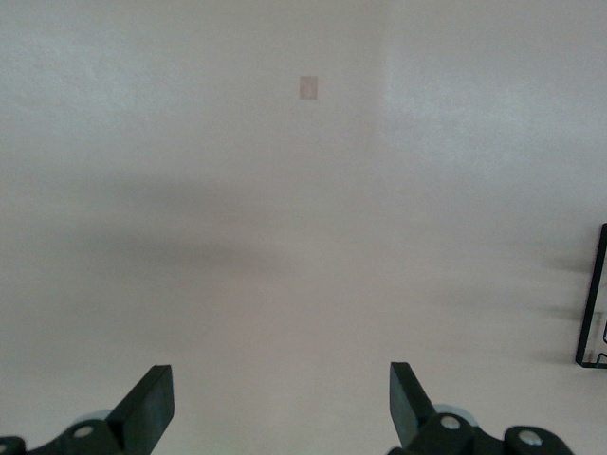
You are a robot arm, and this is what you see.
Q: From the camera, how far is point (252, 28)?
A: 18.8 inches.
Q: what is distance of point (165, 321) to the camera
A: 22.5 inches.
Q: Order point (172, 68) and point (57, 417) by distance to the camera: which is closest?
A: Point (172, 68).
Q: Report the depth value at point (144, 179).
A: 20.6 inches.
